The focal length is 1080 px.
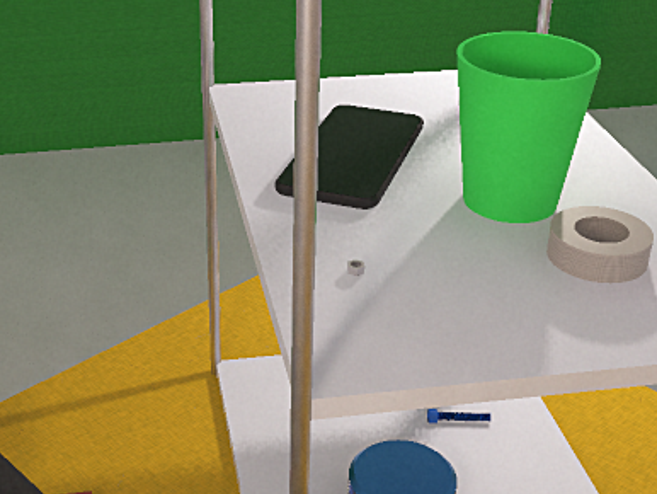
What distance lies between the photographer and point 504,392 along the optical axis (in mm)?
559

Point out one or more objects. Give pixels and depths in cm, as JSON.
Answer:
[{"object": "cup", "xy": [521, 120], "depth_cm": 65.0}]

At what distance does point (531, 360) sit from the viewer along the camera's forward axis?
57.0cm

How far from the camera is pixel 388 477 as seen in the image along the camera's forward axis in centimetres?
84.9

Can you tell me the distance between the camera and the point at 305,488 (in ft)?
1.831

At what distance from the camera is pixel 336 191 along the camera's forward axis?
2.328 feet

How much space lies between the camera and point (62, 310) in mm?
2492

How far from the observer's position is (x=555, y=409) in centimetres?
100.5

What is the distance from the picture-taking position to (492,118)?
2.155 feet
